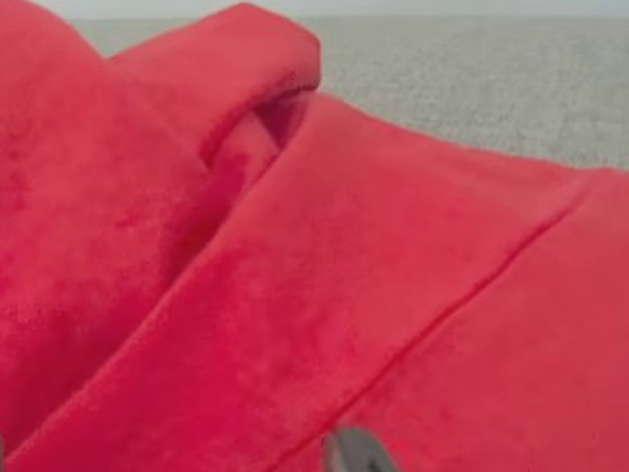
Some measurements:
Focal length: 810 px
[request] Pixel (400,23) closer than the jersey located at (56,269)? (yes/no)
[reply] no
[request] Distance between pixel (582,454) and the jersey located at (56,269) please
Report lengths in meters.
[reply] 0.094 meters
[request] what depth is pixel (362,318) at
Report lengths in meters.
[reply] 0.145 meters
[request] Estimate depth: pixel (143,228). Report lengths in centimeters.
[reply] 14.3 centimeters
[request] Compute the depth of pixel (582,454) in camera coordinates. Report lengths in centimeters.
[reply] 13.3 centimeters
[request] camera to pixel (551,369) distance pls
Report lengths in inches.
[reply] 5.6 inches
